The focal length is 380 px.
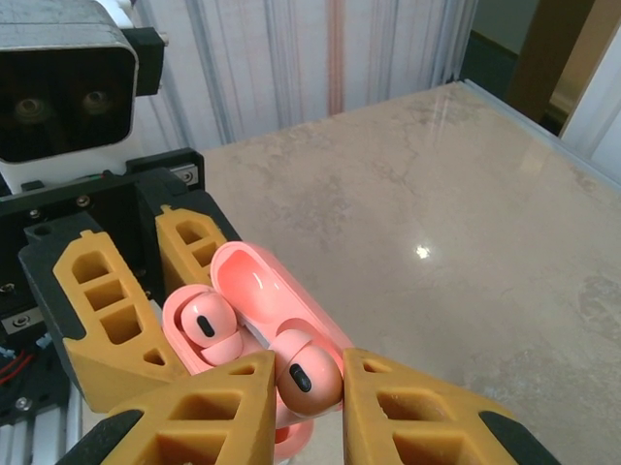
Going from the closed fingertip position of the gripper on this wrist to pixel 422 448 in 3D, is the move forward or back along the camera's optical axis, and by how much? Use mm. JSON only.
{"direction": "back", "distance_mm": 34}

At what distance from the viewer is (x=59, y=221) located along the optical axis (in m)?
0.132

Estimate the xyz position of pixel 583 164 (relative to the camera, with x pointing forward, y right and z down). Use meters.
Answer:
(0.568, 0.411, -0.102)

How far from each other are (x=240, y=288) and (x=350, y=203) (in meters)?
0.427

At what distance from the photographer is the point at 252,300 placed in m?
0.119

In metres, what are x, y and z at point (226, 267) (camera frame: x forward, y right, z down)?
(0.121, -0.027, 0.012)

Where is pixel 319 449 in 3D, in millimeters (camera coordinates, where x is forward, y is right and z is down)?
(334, 7, 194)

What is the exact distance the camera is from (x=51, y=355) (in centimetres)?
39.9

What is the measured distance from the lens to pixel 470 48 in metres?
2.711

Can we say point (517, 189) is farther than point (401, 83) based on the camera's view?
No

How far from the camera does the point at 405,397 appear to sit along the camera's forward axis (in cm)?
7.2

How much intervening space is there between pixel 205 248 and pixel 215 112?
58.5 centimetres

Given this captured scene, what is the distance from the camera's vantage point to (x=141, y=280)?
179 millimetres

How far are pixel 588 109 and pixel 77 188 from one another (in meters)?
0.755

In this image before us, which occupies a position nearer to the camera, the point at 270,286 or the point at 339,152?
the point at 270,286

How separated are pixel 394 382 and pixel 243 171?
551 mm

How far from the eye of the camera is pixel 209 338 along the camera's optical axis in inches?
4.36

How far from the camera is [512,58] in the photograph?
101.32 inches

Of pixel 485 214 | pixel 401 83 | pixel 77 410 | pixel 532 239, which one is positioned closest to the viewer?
pixel 77 410

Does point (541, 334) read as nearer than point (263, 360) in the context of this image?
No

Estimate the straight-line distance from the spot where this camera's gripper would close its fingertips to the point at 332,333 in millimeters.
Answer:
16

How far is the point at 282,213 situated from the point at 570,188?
0.410m

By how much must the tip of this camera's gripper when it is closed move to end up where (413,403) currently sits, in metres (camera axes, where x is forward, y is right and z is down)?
(-0.022, 0.018, -0.003)

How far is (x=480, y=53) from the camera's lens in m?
2.653

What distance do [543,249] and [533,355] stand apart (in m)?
0.148

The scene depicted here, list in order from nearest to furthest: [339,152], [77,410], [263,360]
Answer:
[263,360] → [77,410] → [339,152]

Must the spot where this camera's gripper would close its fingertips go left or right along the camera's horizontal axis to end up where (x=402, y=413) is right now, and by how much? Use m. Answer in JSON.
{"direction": "right", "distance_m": 0.017}
